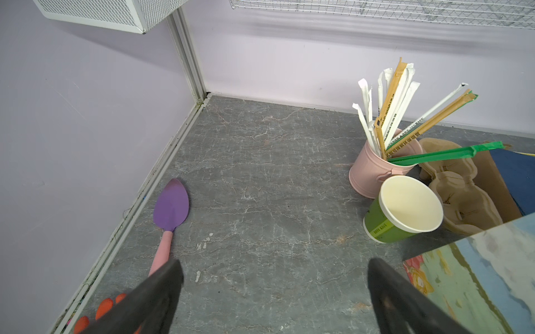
If the image gets a direction arrow showing which way the green paper cup at x=405, y=212 must move to reach the gripper, does it point right or left?
(A) right
(B) left
-> (B) left
Counting sideways only, which of the pink cup at x=372, y=169 or the purple spatula at x=171, y=208 sits farther from the left side of the frame?
(A) the purple spatula
(B) the pink cup
-> (B) the pink cup
When pixel columns are numbered from the right, which object has the smaller column index, the purple spatula at x=171, y=208 or the pink cup at x=372, y=169?
(A) the purple spatula
(B) the pink cup
-> (B) the pink cup
